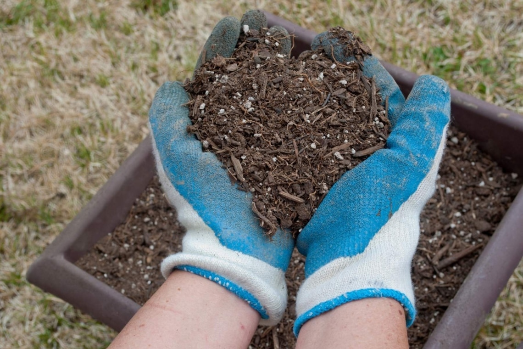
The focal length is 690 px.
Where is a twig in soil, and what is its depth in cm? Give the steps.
Position in the image: (458, 256)
Edges: (437, 267), (482, 244)
Size in the image = √((482 − 437)² + (267 − 244)²) = 51 px
Physical size ≈ 4.2 cm
Distance = focal length × physical size ÷ size in the image = 690 × 4.2 ÷ 51 = 56.8 cm
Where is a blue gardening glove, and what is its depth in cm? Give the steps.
Position in the image: (216, 199)
Edges: (216, 25), (262, 323)
Size in the image = √((262 − 216)² + (323 − 25)²) = 302 px
Physical size ≈ 21.2 cm
Distance = focal length × physical size ÷ size in the image = 690 × 21.2 ÷ 302 = 48.4 cm
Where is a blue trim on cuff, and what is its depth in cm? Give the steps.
Position in the image: (357, 296)
Edges: (296, 318), (407, 299)
Size in the image = √((407 − 296)² + (318 − 299)²) = 113 px
Physical size ≈ 7.4 cm
Distance = focal length × physical size ÷ size in the image = 690 × 7.4 ÷ 113 = 45.2 cm
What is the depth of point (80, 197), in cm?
71.0
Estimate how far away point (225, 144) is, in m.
0.500
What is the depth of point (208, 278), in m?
0.470
